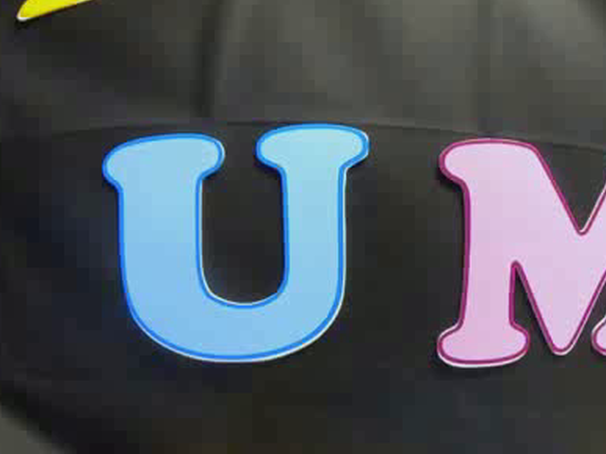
The z-distance from the camera to the spot at <481, 68> is 23.9 inches.
The estimated distance from the spot at <520, 276> to the spot at <398, 158> is 8.6 inches.
In the real scene, the spot at <481, 68> and the spot at <205, 102> are separated by 14.0 inches, point to point.
The distance from the camera to the spot at <398, 158> comes out to 23.8 inches.
The z-distance from the camera to the spot at <520, 276> is 22.2 inches.
